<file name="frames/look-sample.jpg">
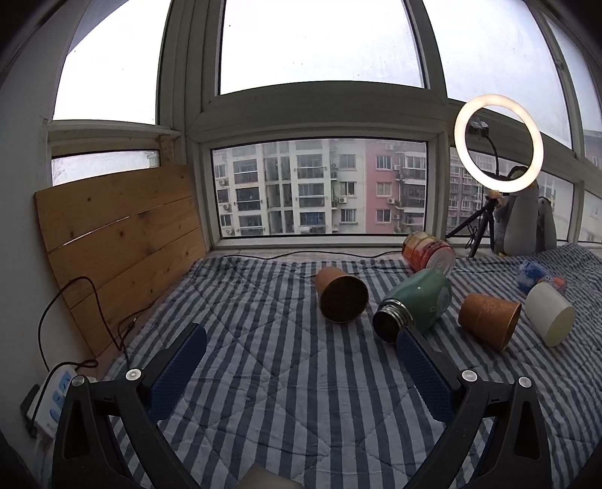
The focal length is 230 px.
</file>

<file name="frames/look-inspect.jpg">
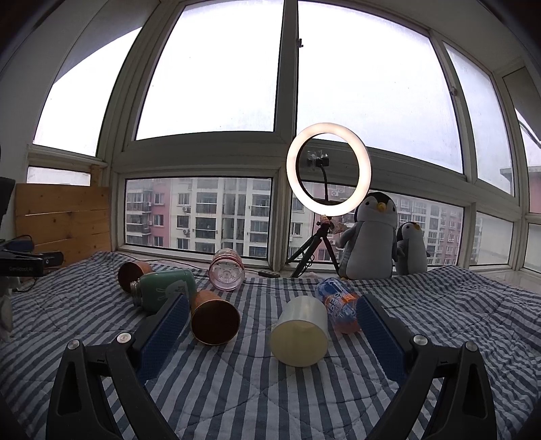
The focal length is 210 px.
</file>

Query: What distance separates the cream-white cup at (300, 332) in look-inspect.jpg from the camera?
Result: About 0.228 meters.
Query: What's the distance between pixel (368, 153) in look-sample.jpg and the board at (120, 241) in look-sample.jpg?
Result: About 0.639 meters.
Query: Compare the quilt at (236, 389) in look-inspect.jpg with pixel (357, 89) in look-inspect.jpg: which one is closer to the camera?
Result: The quilt at (236, 389) in look-inspect.jpg.
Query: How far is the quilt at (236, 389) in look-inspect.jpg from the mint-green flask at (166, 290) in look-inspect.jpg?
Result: About 0.217 meters.
